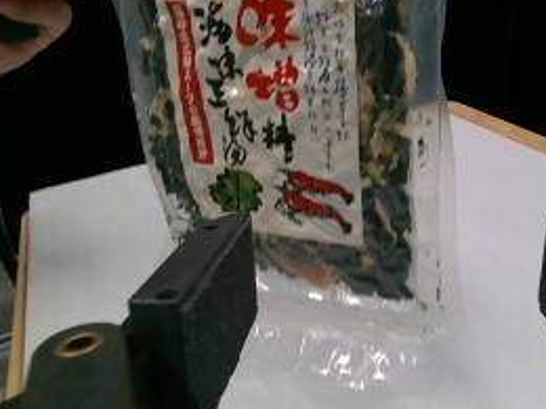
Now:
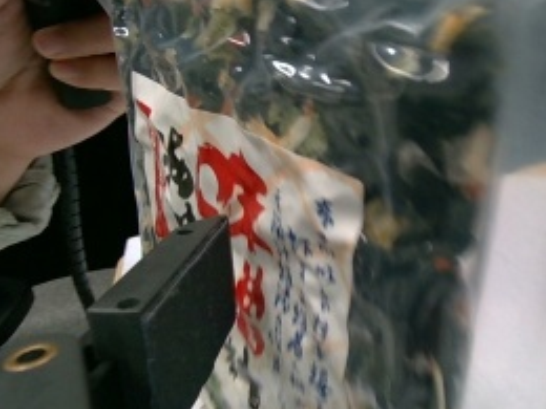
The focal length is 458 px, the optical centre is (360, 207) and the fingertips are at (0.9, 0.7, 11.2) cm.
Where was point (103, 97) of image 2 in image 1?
[33, 31]
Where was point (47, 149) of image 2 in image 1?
out of view
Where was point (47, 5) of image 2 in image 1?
out of view
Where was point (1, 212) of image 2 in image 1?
out of view
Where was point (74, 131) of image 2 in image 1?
[4, 61]
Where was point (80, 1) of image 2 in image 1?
out of view
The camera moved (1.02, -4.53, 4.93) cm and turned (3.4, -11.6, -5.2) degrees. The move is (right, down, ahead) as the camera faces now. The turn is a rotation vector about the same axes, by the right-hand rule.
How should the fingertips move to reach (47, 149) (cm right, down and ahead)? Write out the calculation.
In image 1: out of view, so can't triangulate
Estimated depth ~ 25.1 cm
Right of the camera = (x - centre x) * depth / focal length = (47 - 360) * 25.1 / 458 = -17.2 cm
Down from the camera = (y - centre y) * depth / focal length = (149 - 207) * 25.1 / 458 = -3.2 cm
From the fingertips = (right, down, depth) - fingertips = (-17.2, -3.2, 25.1) - (0.9, 0.7, 11.2) = (-18.1, -3.9, 13.9) cm
If I closed now, would that point be between the fingertips? no
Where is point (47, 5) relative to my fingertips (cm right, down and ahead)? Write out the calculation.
In image 1: out of view, so can't triangulate
Estimated depth ~ 19.7 cm
Right of the camera ~ -13.6 cm
Down from the camera ~ -8.8 cm
From the fingertips = (right, down, depth) - fingertips = (-13.6, -8.8, 19.7) - (0.9, 0.7, 11.2) = (-14.5, -9.5, 8.5) cm
If I closed now, would that point be between the fingertips? no
